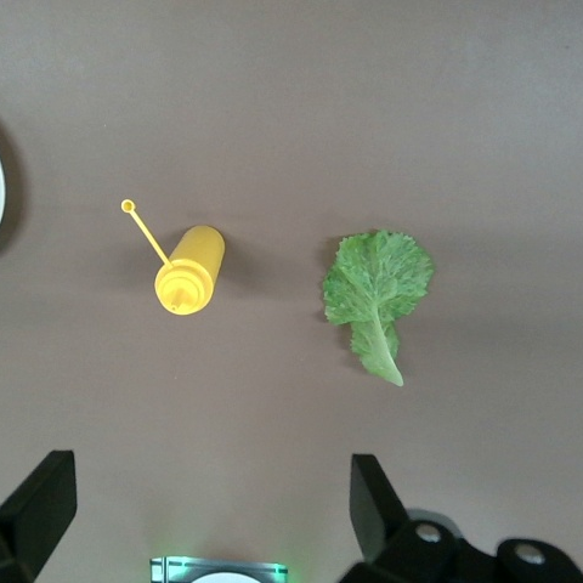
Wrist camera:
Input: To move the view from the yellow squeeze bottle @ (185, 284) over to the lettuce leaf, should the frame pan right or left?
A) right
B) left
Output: A)
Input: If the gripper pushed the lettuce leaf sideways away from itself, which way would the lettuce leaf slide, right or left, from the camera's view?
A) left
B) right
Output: B)
